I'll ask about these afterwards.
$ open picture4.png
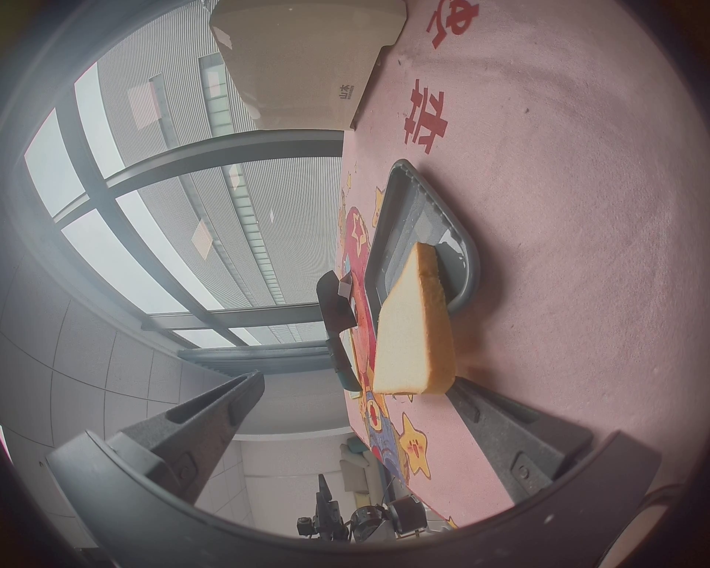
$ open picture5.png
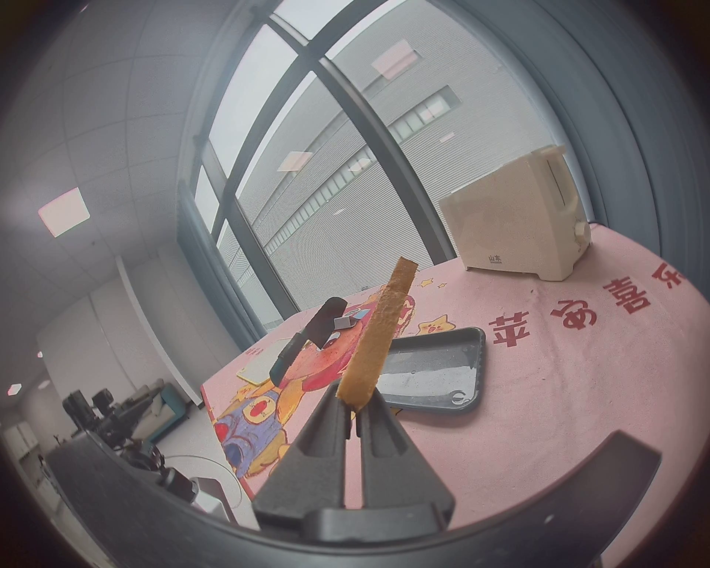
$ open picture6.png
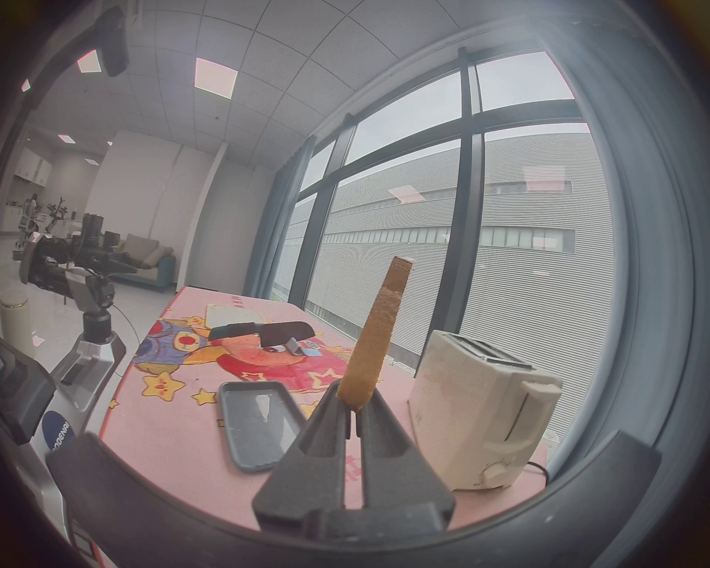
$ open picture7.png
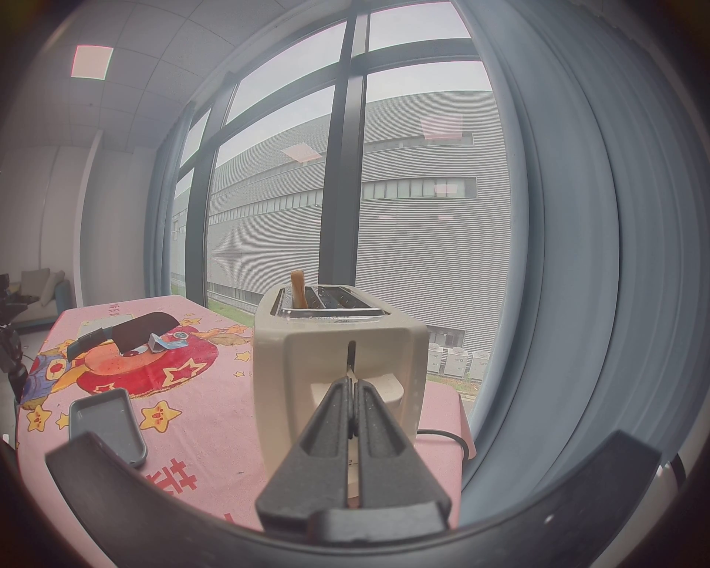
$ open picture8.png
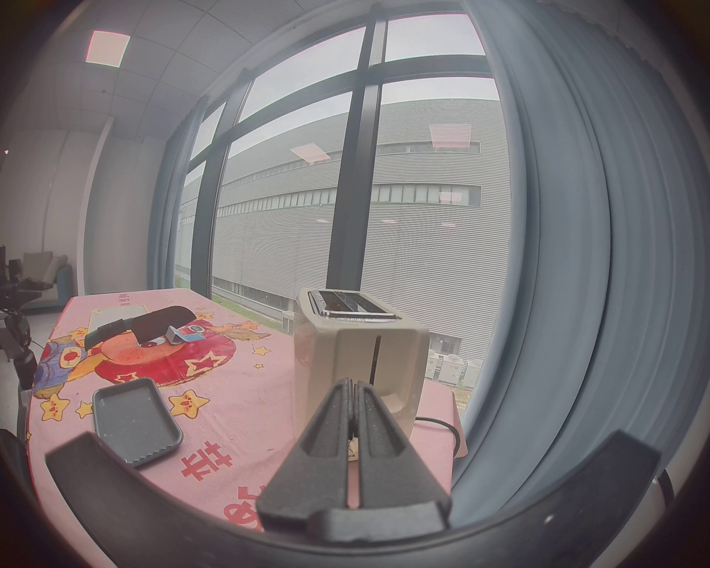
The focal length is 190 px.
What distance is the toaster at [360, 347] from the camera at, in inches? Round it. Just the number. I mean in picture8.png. 6
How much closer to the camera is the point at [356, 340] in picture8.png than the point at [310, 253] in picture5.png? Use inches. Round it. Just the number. 47
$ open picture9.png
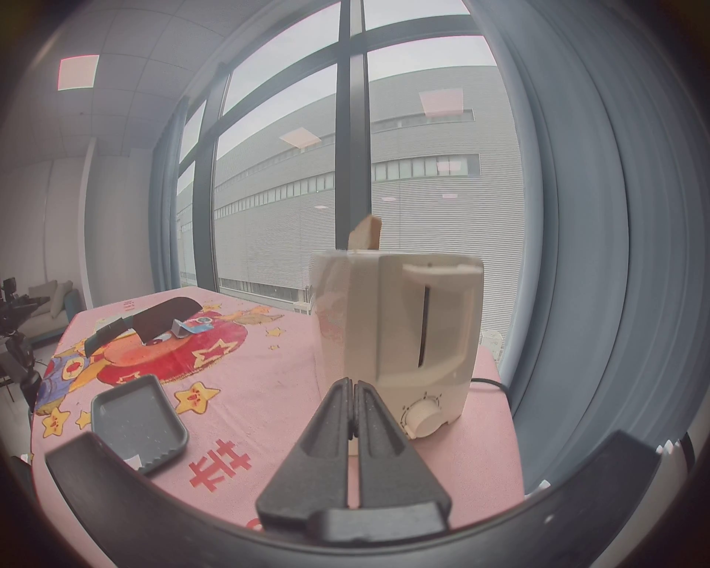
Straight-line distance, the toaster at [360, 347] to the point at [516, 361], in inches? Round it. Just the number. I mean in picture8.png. 18
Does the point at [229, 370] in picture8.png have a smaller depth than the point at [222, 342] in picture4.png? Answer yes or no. Yes
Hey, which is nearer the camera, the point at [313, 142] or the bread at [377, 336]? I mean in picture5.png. bread at [377, 336]
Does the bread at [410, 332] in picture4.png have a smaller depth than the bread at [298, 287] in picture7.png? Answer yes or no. Yes
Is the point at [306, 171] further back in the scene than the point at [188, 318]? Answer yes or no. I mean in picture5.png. No
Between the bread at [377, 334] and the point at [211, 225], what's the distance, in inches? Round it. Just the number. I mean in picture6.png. 161
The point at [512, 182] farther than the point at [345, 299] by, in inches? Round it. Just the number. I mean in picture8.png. 4
